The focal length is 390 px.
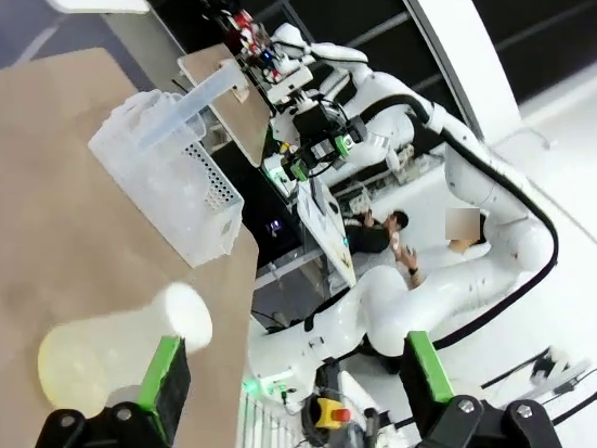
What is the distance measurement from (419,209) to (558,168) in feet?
5.556

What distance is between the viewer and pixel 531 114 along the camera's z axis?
4511 millimetres

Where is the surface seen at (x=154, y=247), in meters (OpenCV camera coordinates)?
(-0.220, 0.036, 0.572)

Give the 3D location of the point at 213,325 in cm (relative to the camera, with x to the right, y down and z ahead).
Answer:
(-13.5, 16.3, 60.3)

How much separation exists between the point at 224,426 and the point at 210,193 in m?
0.462

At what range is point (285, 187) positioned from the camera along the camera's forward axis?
1939mm

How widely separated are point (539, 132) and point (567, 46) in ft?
4.644

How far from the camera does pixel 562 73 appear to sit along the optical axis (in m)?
4.224

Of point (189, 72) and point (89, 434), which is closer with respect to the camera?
point (89, 434)

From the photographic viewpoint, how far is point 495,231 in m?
0.751

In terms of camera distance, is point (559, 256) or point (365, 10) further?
point (365, 10)

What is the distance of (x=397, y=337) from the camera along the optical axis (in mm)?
737

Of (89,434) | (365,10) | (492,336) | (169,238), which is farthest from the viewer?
(365,10)

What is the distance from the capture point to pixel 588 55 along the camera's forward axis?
13.243 feet

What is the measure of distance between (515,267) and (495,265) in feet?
0.143

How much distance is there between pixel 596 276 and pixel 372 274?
2683mm

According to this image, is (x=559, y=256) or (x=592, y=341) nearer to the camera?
(x=592, y=341)

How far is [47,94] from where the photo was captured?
1.602ft

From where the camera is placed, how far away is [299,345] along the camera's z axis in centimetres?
83.2

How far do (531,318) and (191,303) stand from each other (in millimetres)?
3038

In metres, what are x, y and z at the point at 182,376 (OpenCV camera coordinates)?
(-0.041, 0.054, 0.127)

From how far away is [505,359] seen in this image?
2.478 metres

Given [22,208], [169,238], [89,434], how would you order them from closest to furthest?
[89,434]
[22,208]
[169,238]
